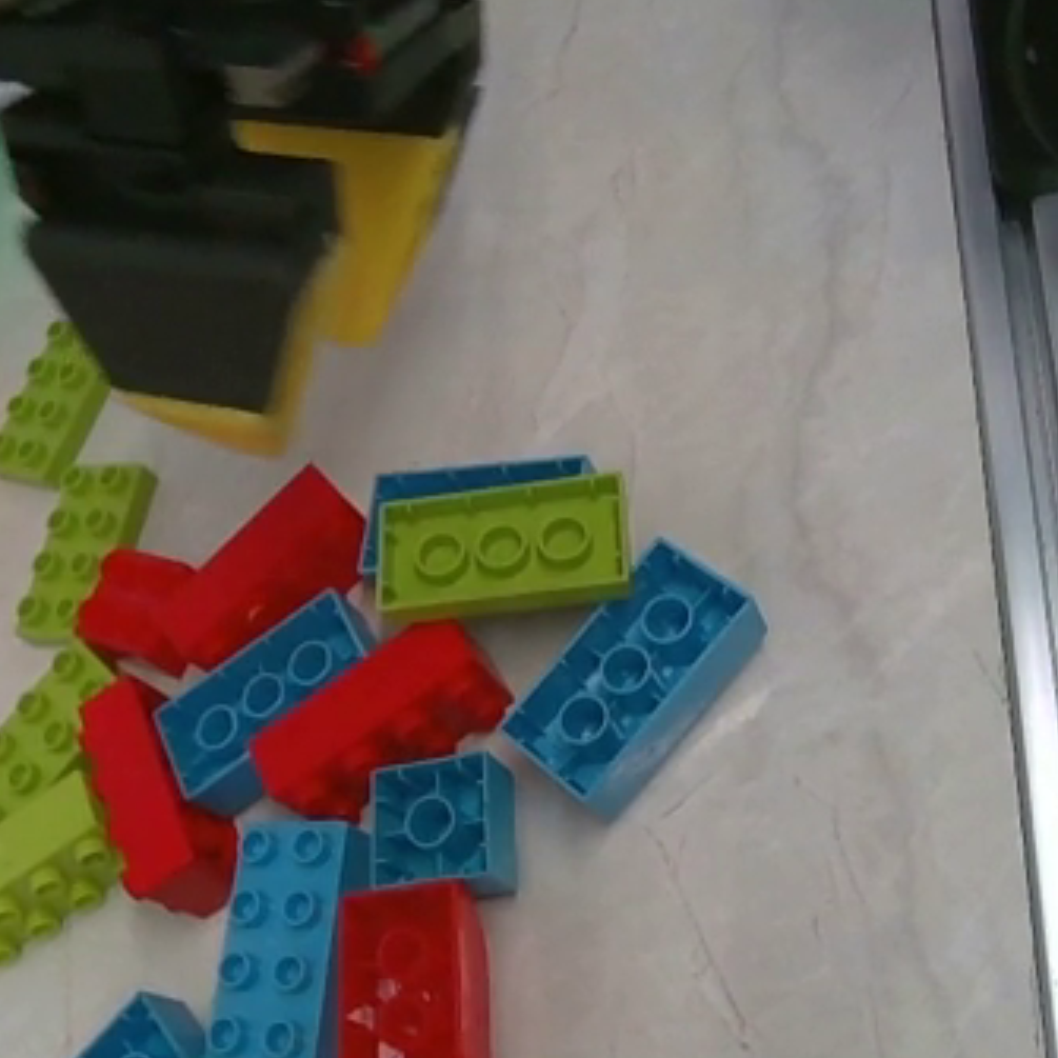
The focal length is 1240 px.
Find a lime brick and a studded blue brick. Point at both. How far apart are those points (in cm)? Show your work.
Lime brick: pixel (525, 547), depth: about 30.9 cm
Studded blue brick: pixel (210, 724), depth: about 34.5 cm
Difference in the image plane: about 9.8 cm
Depth difference = 34.5 - 30.9 = 3.6 cm
Straight-line distance = sqrt(difference in the image plane^2 + depth difference^2) = sqrt(9.8^2 + 3.6^2) = 10.4 cm
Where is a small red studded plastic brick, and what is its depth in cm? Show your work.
Location: (412, 942)
Opposite edges: (339, 988), (487, 988)
Apparent size = 487 - 339 = 148 px
Physical size: about 3.6 cm
Depth = focal length * physical size / apparent size = 1240 * 3.6 / 148 = 30.2 cm
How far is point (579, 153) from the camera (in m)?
0.402
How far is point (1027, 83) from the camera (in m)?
0.335
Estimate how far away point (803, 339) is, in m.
0.344
